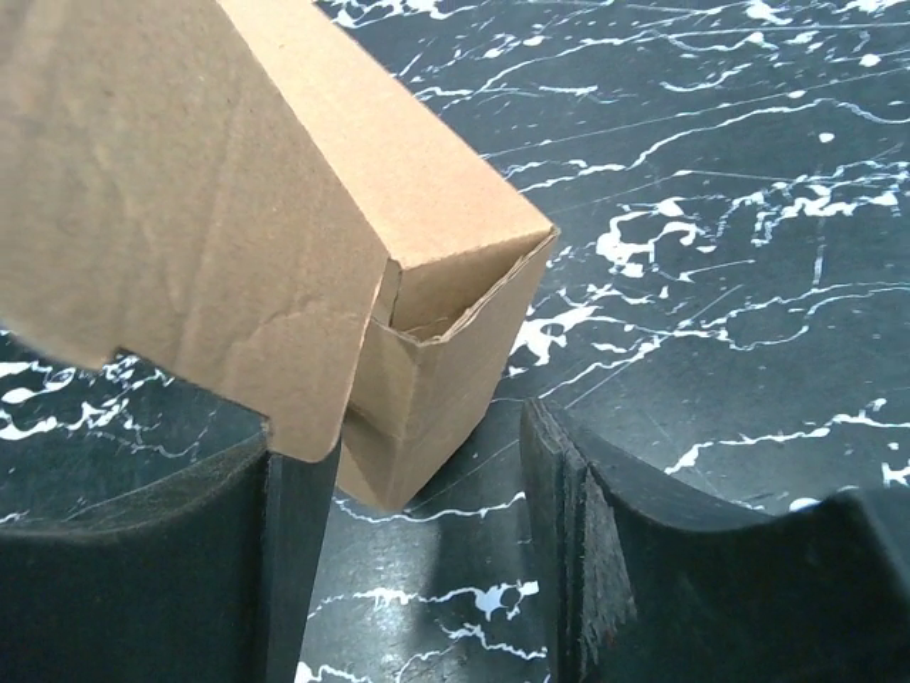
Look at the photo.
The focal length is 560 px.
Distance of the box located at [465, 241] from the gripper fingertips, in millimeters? 47 millimeters.
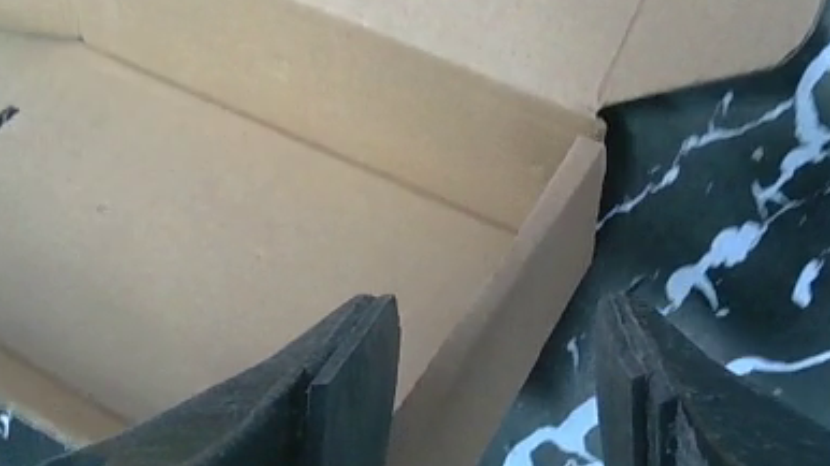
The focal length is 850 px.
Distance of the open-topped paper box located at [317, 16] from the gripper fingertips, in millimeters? 104 millimeters.
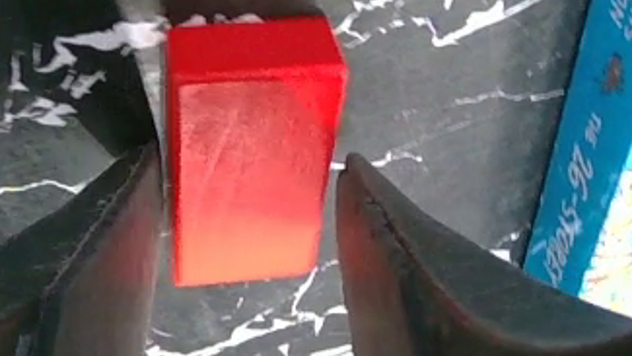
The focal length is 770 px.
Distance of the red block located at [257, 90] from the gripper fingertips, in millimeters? 32 millimeters.
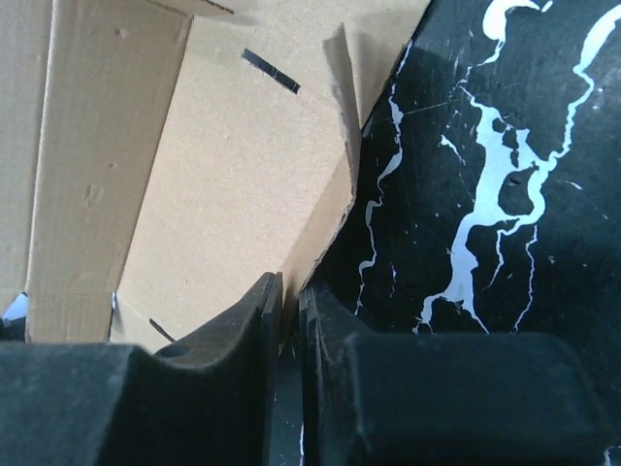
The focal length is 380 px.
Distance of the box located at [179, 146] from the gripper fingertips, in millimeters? 93 millimeters.
